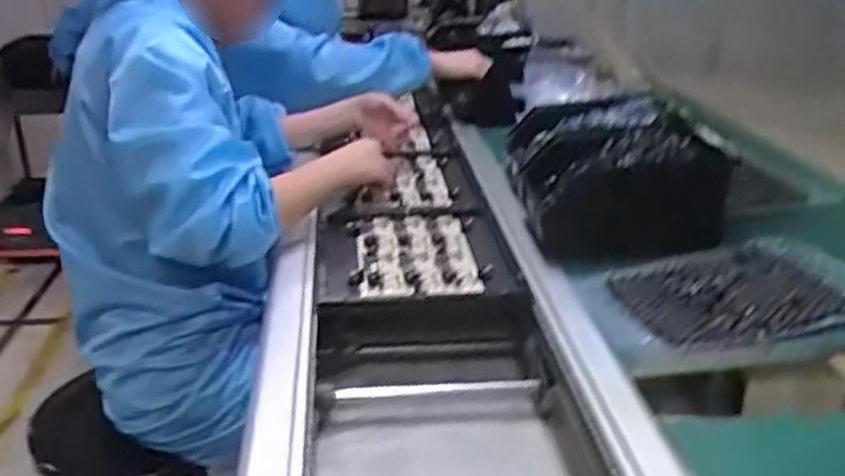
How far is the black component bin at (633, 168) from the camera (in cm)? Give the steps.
Endpoints: (508, 171), (731, 171)
True size ≈ 26.9 cm
Apparent size = 731 − 508 = 223 px
Focal length ≈ 790 px
Depth = focal length × true size ÷ apparent size = 790 × 26.9 ÷ 223 = 95.3 cm
